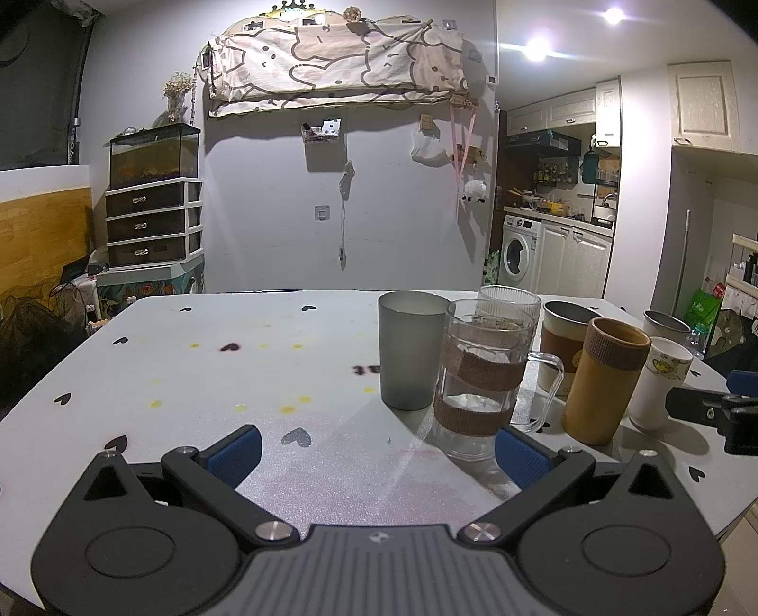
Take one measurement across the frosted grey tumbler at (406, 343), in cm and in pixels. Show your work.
Real size ≈ 12.5 cm
Opposite edges: (397, 408), (415, 291)
Apparent size = √((415 − 397)² + (408 − 291)²) = 118 px
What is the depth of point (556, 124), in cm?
215.2
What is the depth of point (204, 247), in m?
1.188
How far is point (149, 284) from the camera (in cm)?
93.5
